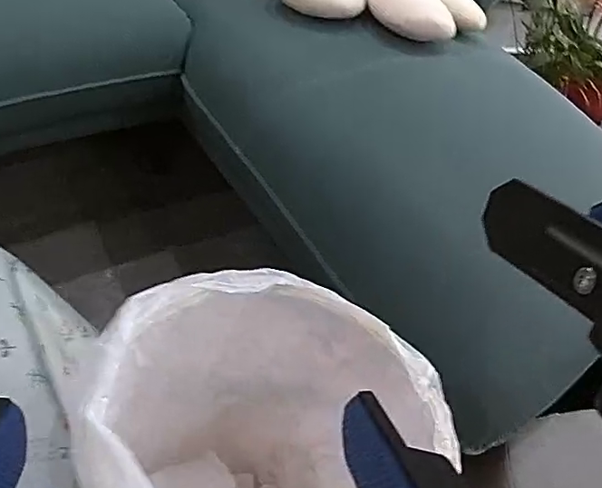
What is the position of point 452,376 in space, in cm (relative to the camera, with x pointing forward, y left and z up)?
(58.4, -17.0, -14.1)

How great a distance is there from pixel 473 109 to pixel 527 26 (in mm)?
1091

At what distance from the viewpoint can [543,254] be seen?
12.0cm

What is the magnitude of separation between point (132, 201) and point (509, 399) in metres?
0.809

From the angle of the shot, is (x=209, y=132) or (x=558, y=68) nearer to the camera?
(x=209, y=132)

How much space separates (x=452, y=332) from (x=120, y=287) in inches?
23.56

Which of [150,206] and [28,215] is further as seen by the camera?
[150,206]

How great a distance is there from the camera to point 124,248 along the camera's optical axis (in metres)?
1.002

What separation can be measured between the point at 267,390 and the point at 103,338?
0.650 feet

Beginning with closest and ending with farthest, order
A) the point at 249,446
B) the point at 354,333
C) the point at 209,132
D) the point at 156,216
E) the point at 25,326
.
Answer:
the point at 25,326
the point at 354,333
the point at 249,446
the point at 209,132
the point at 156,216

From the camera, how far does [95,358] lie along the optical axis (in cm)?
31.5

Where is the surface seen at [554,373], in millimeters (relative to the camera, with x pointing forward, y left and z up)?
(620, -316, -152)

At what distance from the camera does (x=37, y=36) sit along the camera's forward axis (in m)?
0.733

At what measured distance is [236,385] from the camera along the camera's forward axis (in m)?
0.479

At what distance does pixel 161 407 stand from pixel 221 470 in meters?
0.121

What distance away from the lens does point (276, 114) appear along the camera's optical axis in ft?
2.490

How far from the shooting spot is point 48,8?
762 mm

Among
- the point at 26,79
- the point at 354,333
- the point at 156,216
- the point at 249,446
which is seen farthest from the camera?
the point at 156,216

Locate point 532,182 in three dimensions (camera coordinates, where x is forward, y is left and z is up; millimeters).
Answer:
(755, -338, 87)

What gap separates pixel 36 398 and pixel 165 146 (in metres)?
0.964

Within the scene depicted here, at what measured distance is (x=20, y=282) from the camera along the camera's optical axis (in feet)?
1.344

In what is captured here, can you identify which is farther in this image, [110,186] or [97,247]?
[110,186]

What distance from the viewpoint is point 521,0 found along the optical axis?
5.153 feet
